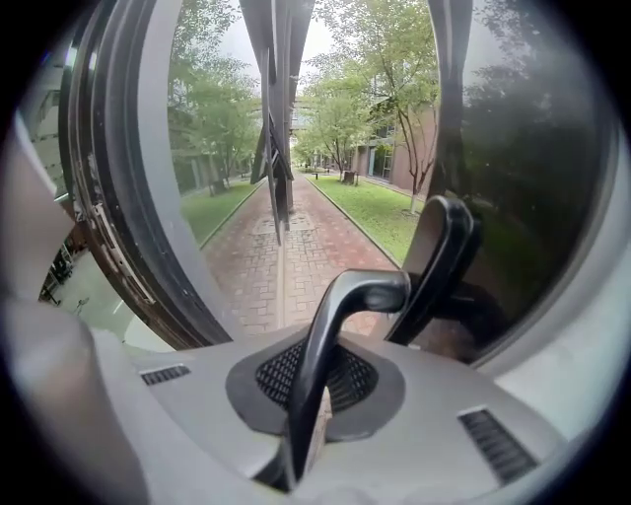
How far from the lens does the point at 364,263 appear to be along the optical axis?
195.5 cm

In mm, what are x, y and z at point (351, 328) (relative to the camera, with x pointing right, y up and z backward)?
(296, -700, -1171)

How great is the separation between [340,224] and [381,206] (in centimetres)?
180.5

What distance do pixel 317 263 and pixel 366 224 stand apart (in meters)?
1.64

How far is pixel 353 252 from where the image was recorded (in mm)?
2181

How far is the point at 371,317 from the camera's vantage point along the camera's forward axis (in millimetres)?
1265

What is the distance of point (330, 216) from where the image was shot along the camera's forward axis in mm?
3467

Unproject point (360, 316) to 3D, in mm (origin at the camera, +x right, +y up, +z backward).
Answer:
(402, -634, -1279)

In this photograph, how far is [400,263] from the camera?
6.238 feet

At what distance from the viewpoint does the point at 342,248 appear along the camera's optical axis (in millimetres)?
2299

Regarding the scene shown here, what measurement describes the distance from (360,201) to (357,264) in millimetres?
3160

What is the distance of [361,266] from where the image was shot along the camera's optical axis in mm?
1900

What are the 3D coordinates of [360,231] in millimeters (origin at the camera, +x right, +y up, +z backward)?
(844, 338, -2817)

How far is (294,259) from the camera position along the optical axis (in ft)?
6.68

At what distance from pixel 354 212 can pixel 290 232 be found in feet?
5.89

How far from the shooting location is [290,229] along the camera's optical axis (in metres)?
2.90
